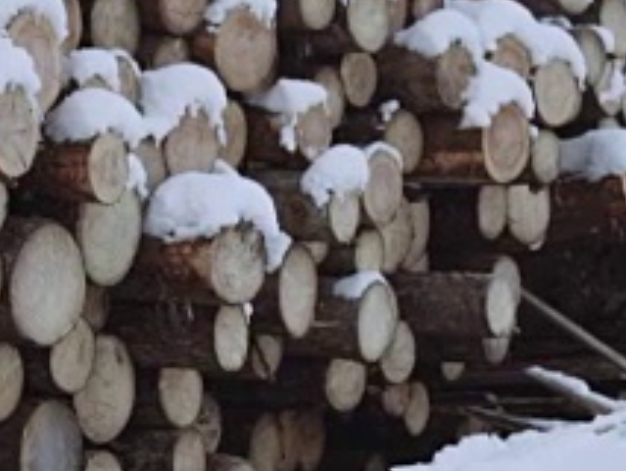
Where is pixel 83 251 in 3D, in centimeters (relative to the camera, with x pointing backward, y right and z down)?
(-595, -70, 5)

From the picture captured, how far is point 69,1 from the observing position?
6.05 meters

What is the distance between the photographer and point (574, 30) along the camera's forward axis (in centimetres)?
784

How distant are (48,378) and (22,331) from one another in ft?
1.40

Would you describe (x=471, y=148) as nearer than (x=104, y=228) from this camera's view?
No

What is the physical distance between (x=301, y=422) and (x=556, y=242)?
1.58 m

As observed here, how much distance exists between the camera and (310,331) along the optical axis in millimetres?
6984

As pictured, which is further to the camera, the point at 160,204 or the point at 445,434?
the point at 445,434

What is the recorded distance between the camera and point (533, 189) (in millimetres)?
7923

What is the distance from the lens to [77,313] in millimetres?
5925

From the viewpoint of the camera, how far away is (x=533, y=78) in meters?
7.57

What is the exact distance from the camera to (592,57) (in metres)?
7.84

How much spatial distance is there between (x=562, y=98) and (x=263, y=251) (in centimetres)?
183

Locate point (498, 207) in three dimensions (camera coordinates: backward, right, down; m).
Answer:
(-7.81, 0.74, -0.11)

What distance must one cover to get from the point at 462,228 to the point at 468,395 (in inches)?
40.4

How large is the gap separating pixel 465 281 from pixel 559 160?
0.97m

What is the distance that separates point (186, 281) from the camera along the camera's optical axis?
20.2 feet

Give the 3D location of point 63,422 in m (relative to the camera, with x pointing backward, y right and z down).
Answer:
(-6.25, -0.81, 0.60)

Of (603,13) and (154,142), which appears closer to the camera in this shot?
(154,142)

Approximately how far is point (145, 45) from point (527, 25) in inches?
70.8

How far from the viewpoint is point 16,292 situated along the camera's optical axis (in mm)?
5677
